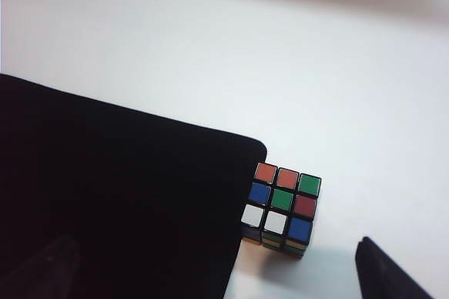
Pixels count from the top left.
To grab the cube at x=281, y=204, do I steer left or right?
Right

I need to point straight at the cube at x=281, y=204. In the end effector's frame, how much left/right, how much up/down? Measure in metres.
Right: 0.03 metres and down: 0.13 metres

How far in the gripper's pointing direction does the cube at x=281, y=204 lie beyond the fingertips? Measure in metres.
0.14 metres

